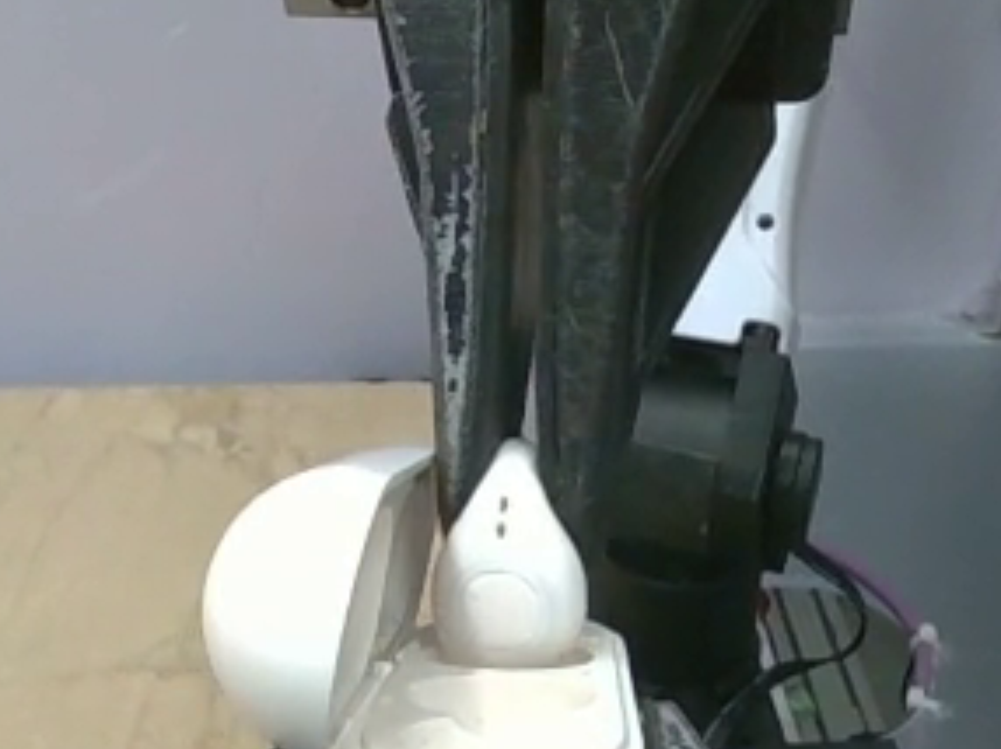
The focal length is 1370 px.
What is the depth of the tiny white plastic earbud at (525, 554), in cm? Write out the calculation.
Real size ~ 1.3 cm
Endpoints: (442, 554), (575, 554)
Apparent size = 575 - 442 = 133 px
Depth = focal length * real size / apparent size = 1370 * 1.3 / 133 = 13.4 cm
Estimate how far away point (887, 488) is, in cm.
65.2
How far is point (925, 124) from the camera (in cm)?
72.4
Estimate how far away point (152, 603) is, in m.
0.57
